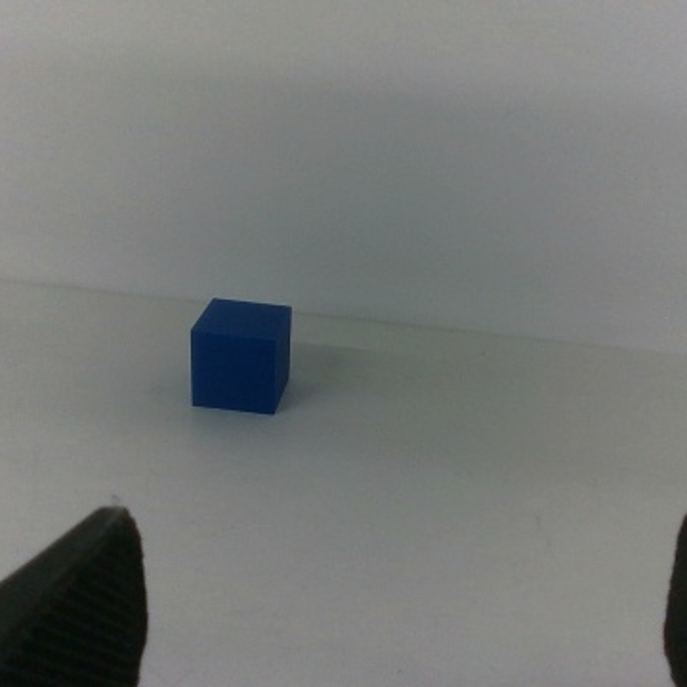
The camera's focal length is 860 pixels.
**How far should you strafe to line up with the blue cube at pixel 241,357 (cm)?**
left by 7.7

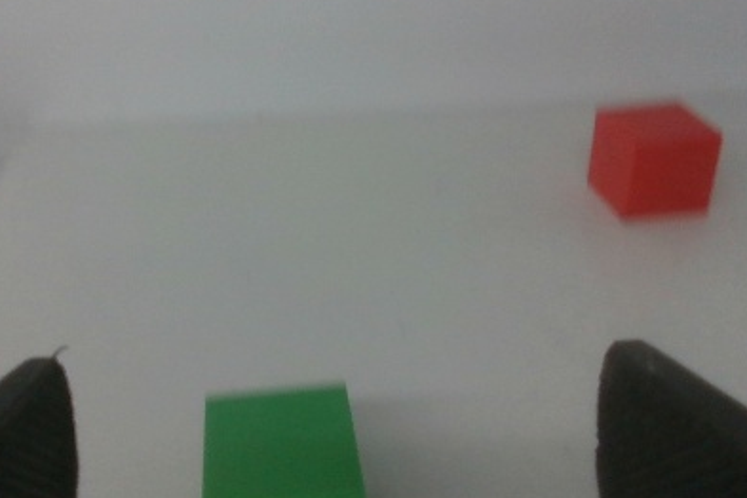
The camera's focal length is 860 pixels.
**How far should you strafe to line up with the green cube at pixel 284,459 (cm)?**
left by 1.2

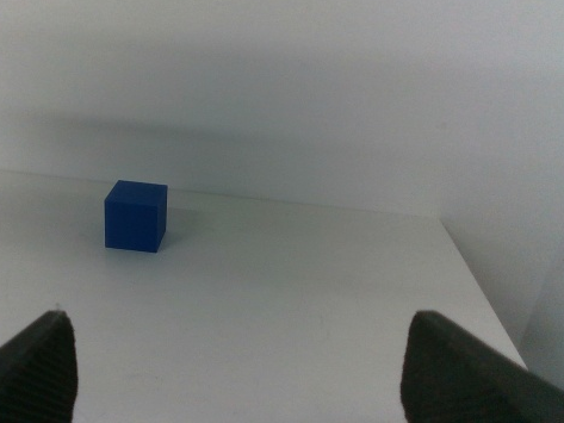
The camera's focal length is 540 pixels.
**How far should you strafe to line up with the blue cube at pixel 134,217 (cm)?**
left by 7.9

